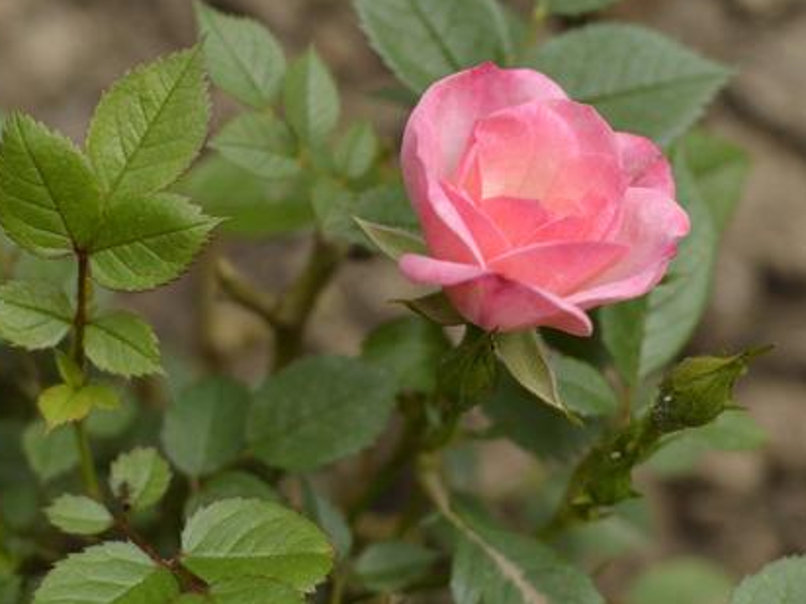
- I want to know how far the pink rose at column 533, row 202 is from the camera.
[A] 5.5 inches
[B] 11.4 inches
[C] 23.6 inches
[D] 49.0 inches
- [B]
- How far away does the surface at column 499, row 90 sit from the point where this was shot?
[A] 26.0 inches
[B] 11.9 inches
- [B]
- Need depth of the surface at column 677, row 79 from the camera.
[A] 13.5 inches
[B] 6.4 inches
- [A]
- depth check: the surface at column 341, row 317 vs the surface at column 212, row 423, which is farther
[A] the surface at column 212, row 423
[B] the surface at column 341, row 317
- [B]
- How far apart, point to point, are the surface at column 499, row 90 and the pink rose at column 533, row 202?
- 0.7 inches
- What is the direct line distance between the surface at column 341, row 317 and the surface at column 212, row 423?
[A] 10.4 inches
[B] 6.8 inches
- [B]
